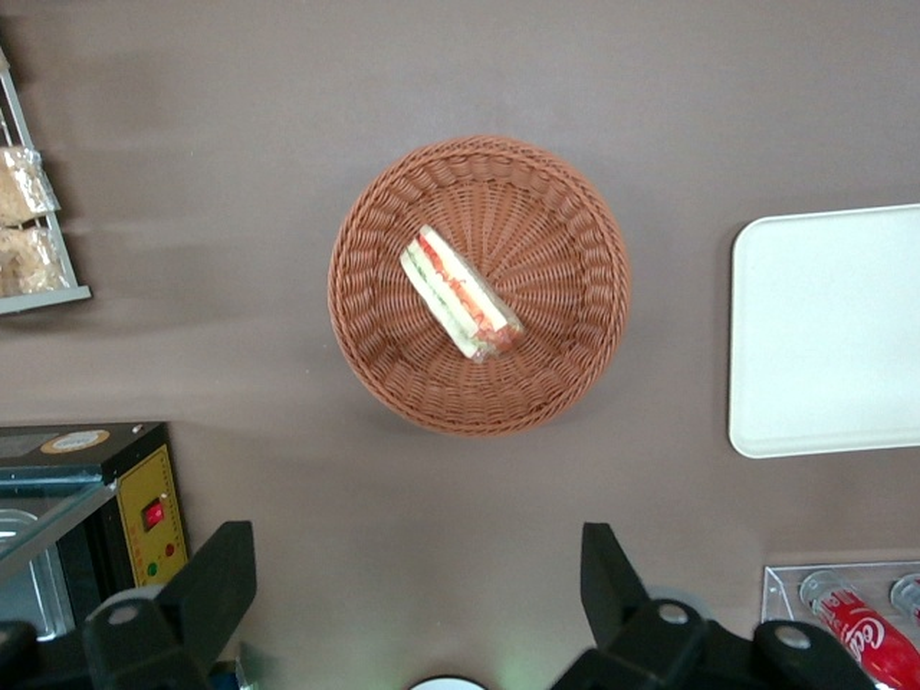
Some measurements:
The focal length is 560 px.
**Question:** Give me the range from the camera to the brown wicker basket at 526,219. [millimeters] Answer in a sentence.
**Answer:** I'd estimate 562 millimeters.

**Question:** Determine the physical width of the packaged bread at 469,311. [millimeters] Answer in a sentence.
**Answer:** I'd put it at 54 millimeters.

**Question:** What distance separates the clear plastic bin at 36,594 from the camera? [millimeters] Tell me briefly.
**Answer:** Roughly 548 millimeters.

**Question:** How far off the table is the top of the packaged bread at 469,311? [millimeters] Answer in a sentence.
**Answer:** It reaches 126 millimeters.

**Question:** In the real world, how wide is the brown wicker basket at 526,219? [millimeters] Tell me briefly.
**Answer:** Somewhere near 288 millimeters.

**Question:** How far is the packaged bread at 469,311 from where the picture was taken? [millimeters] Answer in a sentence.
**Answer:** Its depth is about 485 millimeters.

